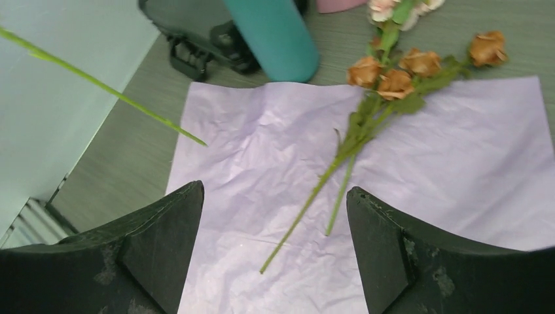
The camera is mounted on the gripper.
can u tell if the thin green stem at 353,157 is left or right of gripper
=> right
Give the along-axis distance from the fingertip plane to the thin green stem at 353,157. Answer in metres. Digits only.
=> 0.183
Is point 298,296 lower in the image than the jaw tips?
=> yes
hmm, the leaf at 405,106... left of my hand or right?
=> right
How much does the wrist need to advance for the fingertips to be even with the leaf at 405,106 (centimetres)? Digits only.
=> 22.5
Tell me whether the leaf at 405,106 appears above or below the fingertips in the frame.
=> above
